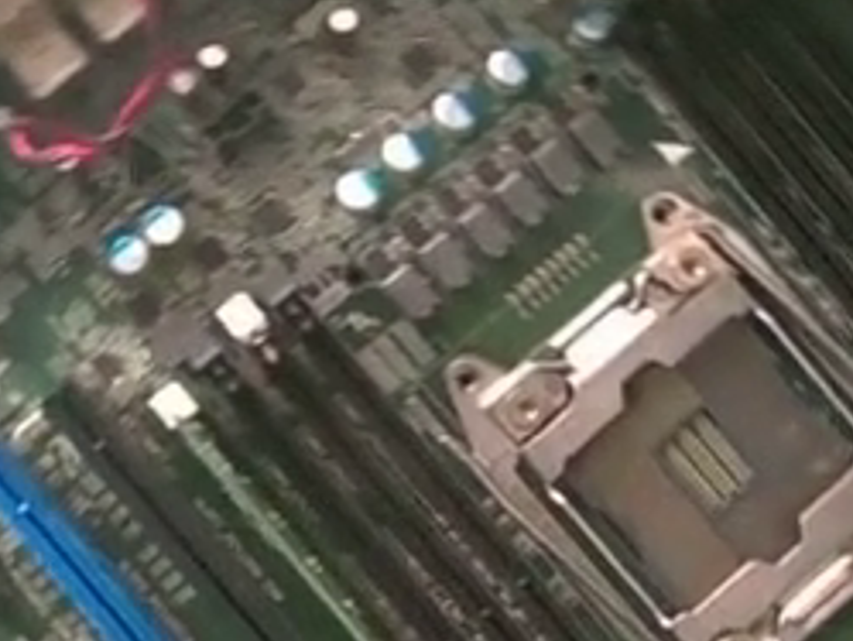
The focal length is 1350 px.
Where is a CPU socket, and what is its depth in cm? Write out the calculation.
Pixel: (724, 467)
Opposite edges: (585, 312), (845, 604)
Span in the image = √((845 - 585)² + (604 - 312)²) = 391 px
Actual span ≈ 8.4 cm
Distance from the camera = focal length · actual span / span in the image = 1350 · 8.4 / 391 = 29.0 cm
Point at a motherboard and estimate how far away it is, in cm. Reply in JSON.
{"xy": [549, 413], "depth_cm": 28.9}
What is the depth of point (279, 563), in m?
0.291
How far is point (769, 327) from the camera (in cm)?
29.4
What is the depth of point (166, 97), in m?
0.291
